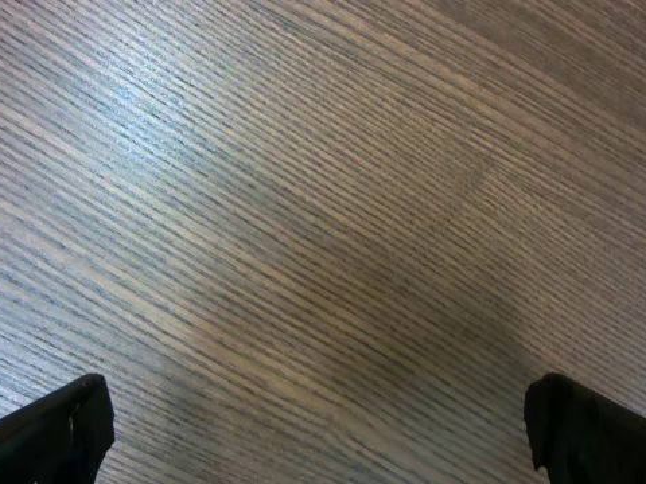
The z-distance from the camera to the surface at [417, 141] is 5.4 inches.
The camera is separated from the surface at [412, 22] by 5.3 inches.
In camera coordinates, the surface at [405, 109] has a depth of 5.3 inches.
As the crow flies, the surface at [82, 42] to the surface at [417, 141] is 4.1 inches.
